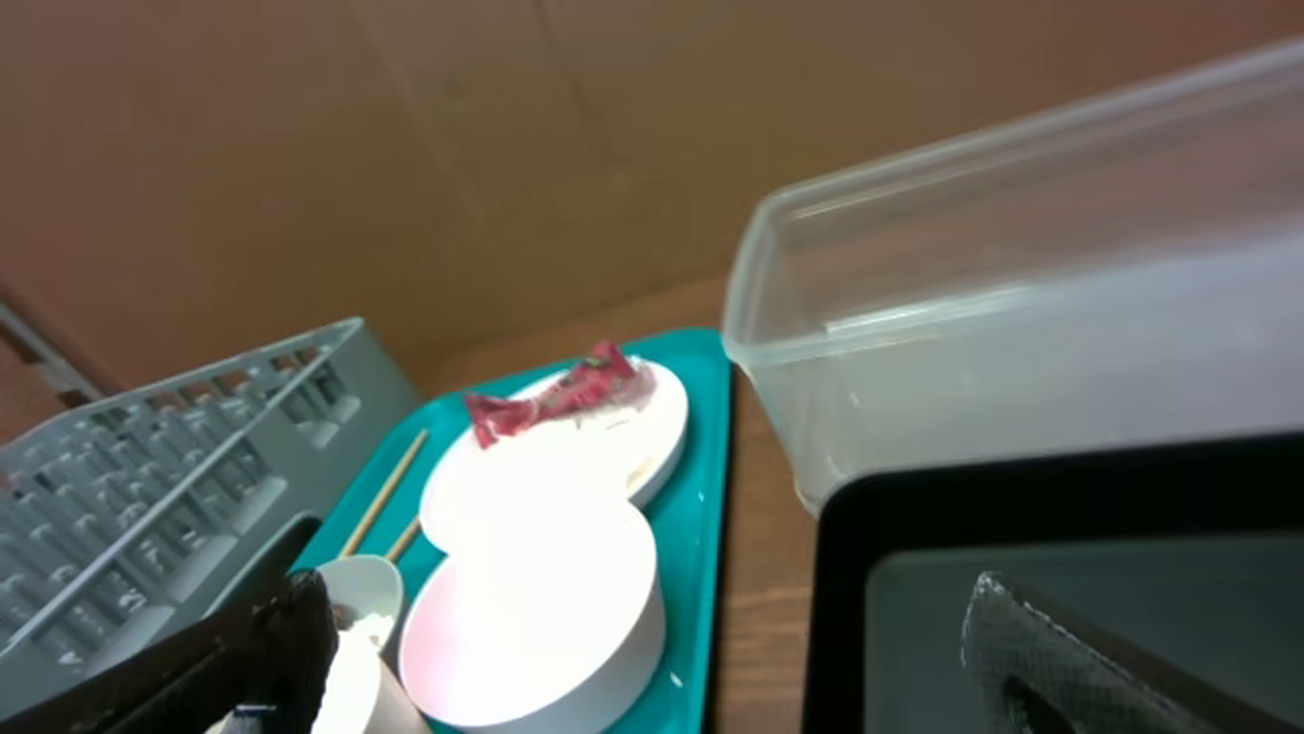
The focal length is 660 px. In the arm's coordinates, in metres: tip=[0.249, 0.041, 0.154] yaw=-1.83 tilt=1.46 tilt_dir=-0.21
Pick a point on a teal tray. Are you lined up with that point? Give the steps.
Teal tray: at (685, 510)
Going straight down, the gripper lands: below the picture
Offset right in the picture ≈ -0.049 m
Offset up in the picture ≈ 0.203 m
Picture right, in the arm's axes = (cos(yaw), sin(yaw)) = (cos(-1.83), sin(-1.83)) = (-0.256, -0.967)
Picture up, in the arm's axes = (-sin(yaw), cos(yaw)) = (0.967, -0.256)
Move = offset right × picture right + offset up × picture up = -0.049 × (-0.256, -0.967) + 0.203 × (0.967, -0.256) = (0.209, -0.005) m
Target = tip + move = (0.249, 0.041) + (0.209, -0.005) = (0.458, 0.036) m
Distance to move = √(0.209² + (-0.005)²) = 0.209 m
Lined up (within 0.02 m)? 0.209 ≥ 0.02, so no
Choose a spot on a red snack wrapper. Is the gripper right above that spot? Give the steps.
Red snack wrapper: at (600, 378)
Going straight down, the gripper lands: below the picture
Offset right in the picture ≈ -0.089 m
Offset up in the picture ≈ 0.302 m
Picture right, in the arm's axes = (cos(yaw), sin(yaw)) = (cos(-1.83), sin(-1.83)) = (-0.256, -0.967)
Picture up, in the arm's axes = (-sin(yaw), cos(yaw)) = (0.967, -0.256)
Move = offset right × picture right + offset up × picture up = -0.089 × (-0.256, -0.967) + 0.302 × (0.967, -0.256) = (0.315, 0.009) m
Target = tip + move = (0.249, 0.041) + (0.315, 0.009) = (0.564, 0.050) m
Distance to move = √(0.315² + 0.009²) = 0.315 m
Lined up (within 0.02 m)? 0.315 ≥ 0.02, so no
